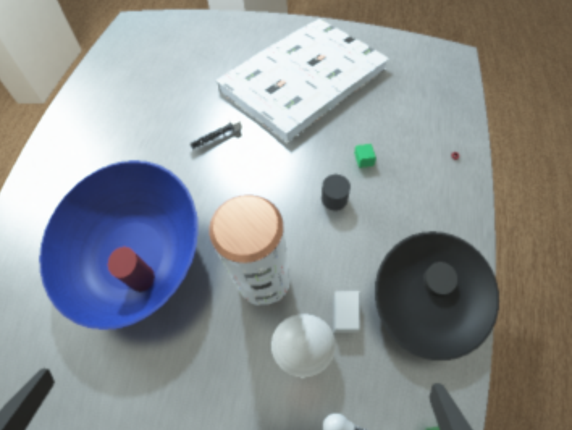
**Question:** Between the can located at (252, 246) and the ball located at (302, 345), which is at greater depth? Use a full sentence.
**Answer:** Depth comparison of the can located at (252, 246) and the ball located at (302, 345): the farther is the ball.

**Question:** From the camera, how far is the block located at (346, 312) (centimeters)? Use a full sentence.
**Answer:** The block located at (346, 312) appears at a camera distance of 34.2cm.

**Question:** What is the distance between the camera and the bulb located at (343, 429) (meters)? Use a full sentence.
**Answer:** The bulb located at (343, 429) lies at roughly 0.293m from the camera.

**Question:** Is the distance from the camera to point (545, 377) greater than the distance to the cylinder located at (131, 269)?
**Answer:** Yes

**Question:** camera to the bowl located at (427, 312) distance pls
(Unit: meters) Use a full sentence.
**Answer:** The bowl located at (427, 312) has a depth from the camera of 0.354m.

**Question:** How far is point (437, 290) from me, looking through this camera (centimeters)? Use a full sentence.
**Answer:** The estimated depth of point (437, 290) from the camera is 35.2cm.

